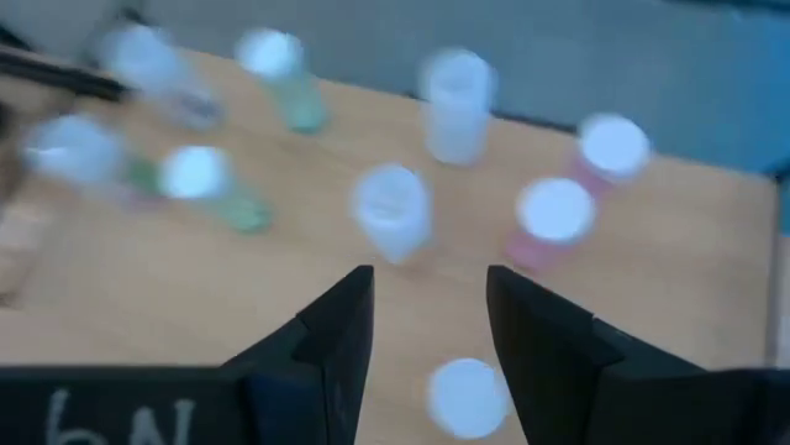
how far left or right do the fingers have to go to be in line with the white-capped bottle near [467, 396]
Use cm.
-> 1.5cm to the right
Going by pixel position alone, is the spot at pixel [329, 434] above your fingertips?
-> no
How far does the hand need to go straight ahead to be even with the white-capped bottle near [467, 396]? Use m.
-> 0.012m
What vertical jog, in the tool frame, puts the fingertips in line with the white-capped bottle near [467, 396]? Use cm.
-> 5.0cm down
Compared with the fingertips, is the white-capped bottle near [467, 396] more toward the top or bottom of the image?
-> bottom
